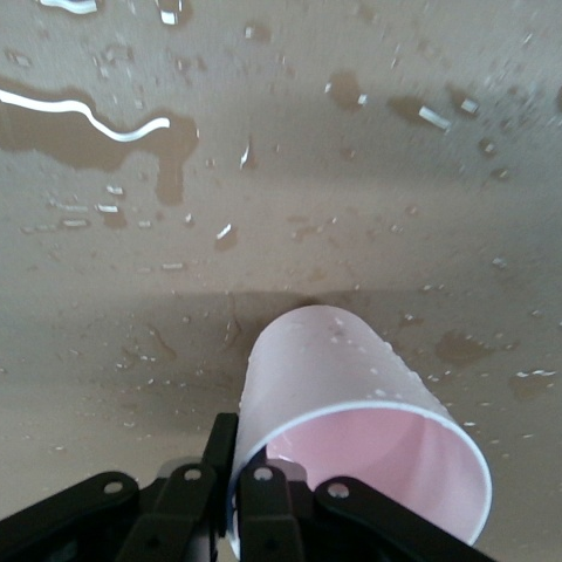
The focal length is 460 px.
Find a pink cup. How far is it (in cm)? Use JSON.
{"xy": [363, 440], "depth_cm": 18.7}
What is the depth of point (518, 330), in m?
0.22
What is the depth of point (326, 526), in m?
0.11
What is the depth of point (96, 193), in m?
0.19
